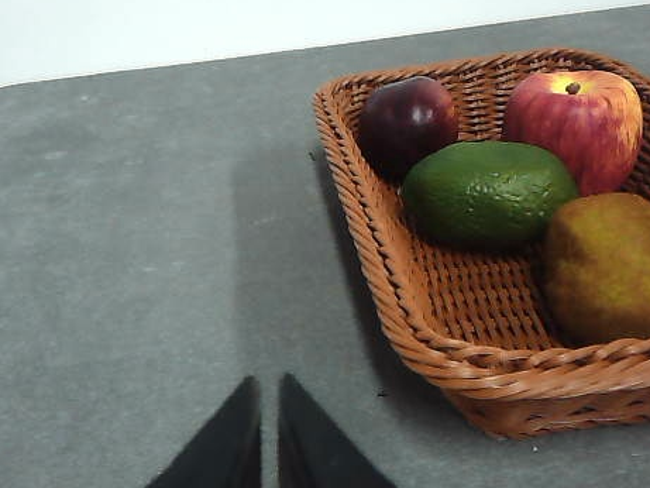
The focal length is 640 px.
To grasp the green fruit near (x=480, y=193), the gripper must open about 5.5 cm.
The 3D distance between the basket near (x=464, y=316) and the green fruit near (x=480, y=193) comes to 6.0 cm.
